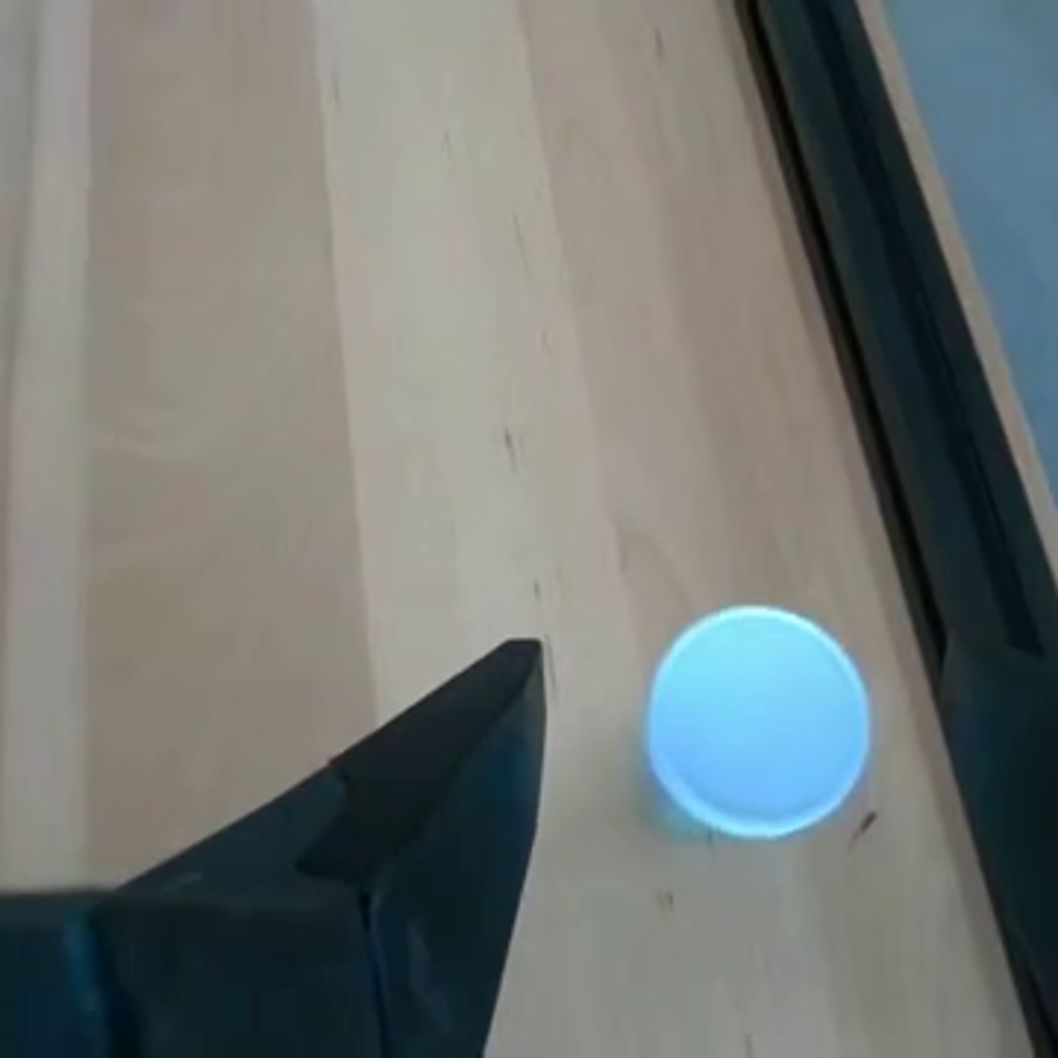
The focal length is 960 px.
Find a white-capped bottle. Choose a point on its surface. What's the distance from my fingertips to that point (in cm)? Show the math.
Where the fingertips would meet: at (763, 688), depth ≈ 10.9 cm
White-capped bottle: at (756, 721), depth ≈ 11.0 cm
Forward = object depth - fingertip depth = 11.0 - 10.9 = 0.1 cm
Right of the fingertips ≈ -0.1 cm
Down from the fingertips ≈ 0.4 cm
Straight-line distance = sqrt(forward^2 + right^2 + down^2) = sqrt(0.1^2 + (-0.1)^2 + 0.4^2) = 0.4 cm
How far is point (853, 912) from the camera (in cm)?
16.0
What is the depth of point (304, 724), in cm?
16.3
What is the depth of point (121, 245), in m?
0.192
